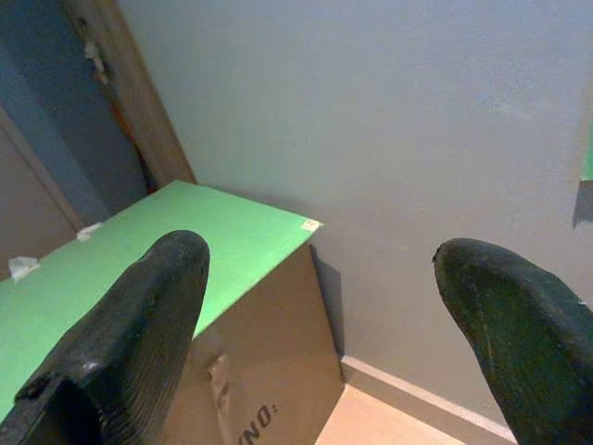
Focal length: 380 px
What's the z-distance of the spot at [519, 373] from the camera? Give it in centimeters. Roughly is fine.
7 centimeters

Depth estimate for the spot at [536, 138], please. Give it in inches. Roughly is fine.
15 inches

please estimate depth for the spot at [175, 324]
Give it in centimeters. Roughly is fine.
8 centimeters

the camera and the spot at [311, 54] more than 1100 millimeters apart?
no

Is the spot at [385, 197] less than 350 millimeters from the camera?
no

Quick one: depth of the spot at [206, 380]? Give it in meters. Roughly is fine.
0.48 meters

